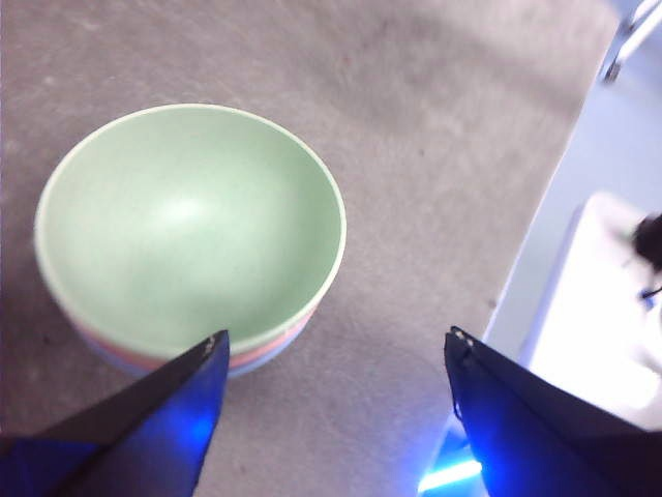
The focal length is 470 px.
Input: depth of pixel (x=384, y=308)
(Unit: cm) Leave out the unit.
Output: 37.0
Input: Measure pixel (x=383, y=270) to pixel (x=418, y=381), straight line. (Unit: cm) Leave out the unit.
Output: 9.1
Input: Which one's nearer, pixel (x=418, y=381) or pixel (x=536, y=23)?
Output: pixel (x=418, y=381)
Input: What is the distance between the camera and pixel (x=383, y=270), in cm? Leave out the unit.
Output: 38.6
Input: please estimate depth for pixel (x=383, y=319)
(Unit: cm) Leave out the unit.
Output: 36.5
Input: What depth would a depth sensor at the camera report for pixel (x=440, y=110), in cm? Leave out the unit.
Output: 49.9
Input: Distance from camera to pixel (x=30, y=192): does it exceed 60cm? Reply YES or NO.
Output: NO
